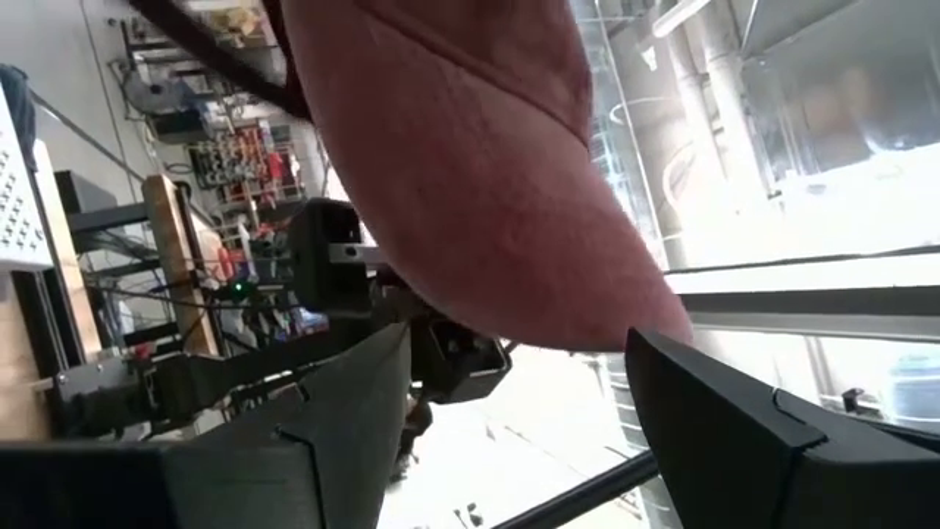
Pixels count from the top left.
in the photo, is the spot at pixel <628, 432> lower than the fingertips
Yes.
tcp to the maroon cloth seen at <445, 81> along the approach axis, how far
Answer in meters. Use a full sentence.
The fingertips would come level with the maroon cloth seen at <445, 81> after a forward move of 0.041 meters.
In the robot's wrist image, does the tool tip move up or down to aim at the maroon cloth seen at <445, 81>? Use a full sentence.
To line up on the maroon cloth seen at <445, 81>, the camera view shows the gripper should go up.
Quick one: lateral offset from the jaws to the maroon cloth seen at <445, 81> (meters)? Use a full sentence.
The lateral move that lines the hand up with the maroon cloth seen at <445, 81> is 0.018 meters left.
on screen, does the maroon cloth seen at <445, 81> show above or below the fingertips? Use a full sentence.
The maroon cloth seen at <445, 81> appears above the fingertips in the photo.
